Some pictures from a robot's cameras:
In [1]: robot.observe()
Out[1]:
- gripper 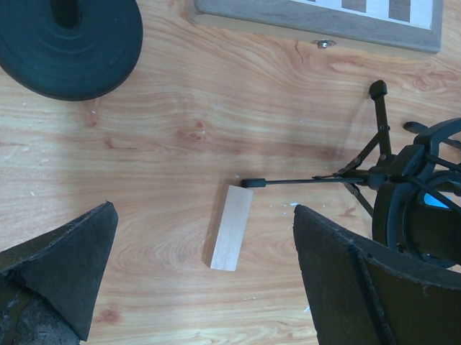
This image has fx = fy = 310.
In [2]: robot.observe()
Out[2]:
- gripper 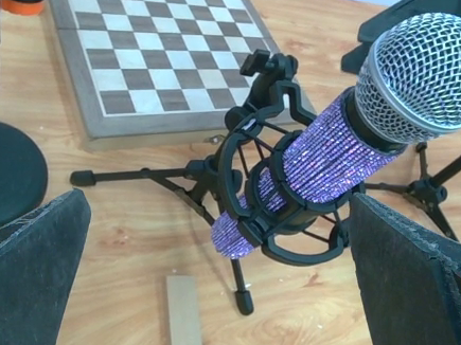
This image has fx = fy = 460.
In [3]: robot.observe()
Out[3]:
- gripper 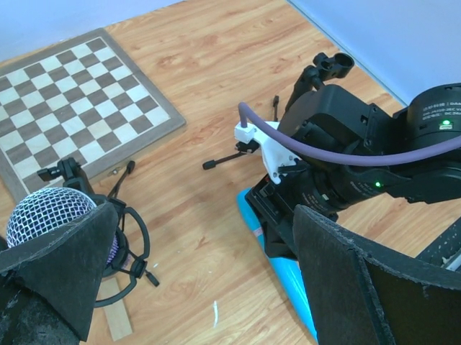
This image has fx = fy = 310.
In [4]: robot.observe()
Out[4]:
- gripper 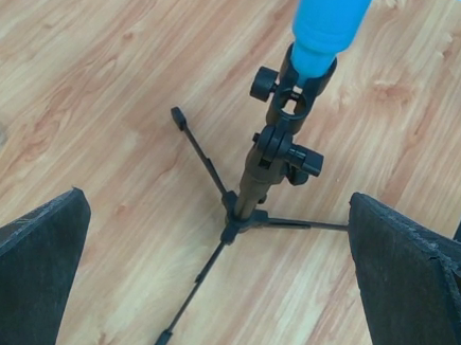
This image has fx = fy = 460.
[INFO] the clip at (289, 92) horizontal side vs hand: right
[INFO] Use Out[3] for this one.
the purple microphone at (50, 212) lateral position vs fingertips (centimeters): left: 8.3
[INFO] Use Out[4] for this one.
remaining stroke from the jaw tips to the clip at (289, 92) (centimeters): 9.7
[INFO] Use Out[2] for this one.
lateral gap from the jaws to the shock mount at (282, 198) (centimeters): right: 3.6
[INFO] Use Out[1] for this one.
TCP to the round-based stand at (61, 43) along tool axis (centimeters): 12.7
